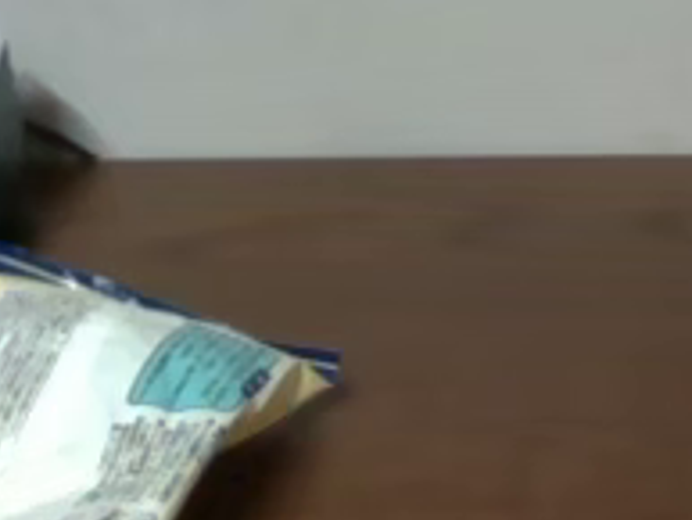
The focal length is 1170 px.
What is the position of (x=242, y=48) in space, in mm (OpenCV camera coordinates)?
(-50, -105, 599)

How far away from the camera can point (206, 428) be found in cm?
32.9

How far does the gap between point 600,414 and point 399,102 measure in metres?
0.248

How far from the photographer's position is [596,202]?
21.80 inches

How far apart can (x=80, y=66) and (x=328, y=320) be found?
0.223m

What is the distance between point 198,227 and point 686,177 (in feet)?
0.794

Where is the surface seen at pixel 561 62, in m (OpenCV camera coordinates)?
(0.110, -0.099, 0.585)

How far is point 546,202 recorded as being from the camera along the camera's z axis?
0.557 metres

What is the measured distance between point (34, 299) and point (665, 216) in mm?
291

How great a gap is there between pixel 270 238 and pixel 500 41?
15.4 centimetres

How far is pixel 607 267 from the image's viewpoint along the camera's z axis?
0.498 m

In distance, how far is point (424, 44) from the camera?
23.18 inches

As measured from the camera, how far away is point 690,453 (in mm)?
379

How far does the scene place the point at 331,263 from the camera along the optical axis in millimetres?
518

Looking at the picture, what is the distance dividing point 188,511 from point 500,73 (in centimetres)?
30.6

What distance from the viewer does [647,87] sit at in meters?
0.586

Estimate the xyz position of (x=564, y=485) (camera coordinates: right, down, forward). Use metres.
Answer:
(0.072, 0.074, 0.371)

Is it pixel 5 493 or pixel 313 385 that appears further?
pixel 313 385

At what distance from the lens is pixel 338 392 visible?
42.9 centimetres
